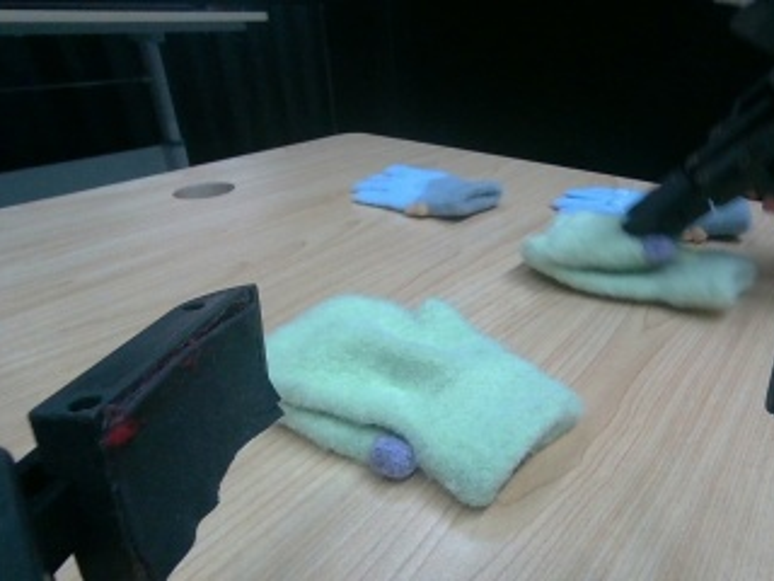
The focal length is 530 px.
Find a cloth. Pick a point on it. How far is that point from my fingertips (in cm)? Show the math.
Where the fingertips would meet: pixel (514, 325), depth: about 11.4 cm
Cloth: pixel (584, 252), depth: about 27.8 cm
Ahead = object depth - fingertip depth = 27.8 - 11.4 = 16.4 cm
Right of the fingertips: about 5.1 cm
Down from the fingertips: about -2.8 cm
Distance = sqrt(ahead^2 + right^2 + down^2) = sqrt(16.4^2 + 5.1^2 + (-2.8)^2) = 17.4 cm
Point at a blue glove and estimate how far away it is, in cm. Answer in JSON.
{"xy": [414, 190], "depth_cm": 41.6}
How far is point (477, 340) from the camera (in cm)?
21.6
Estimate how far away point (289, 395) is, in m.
0.184
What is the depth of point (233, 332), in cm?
8.1
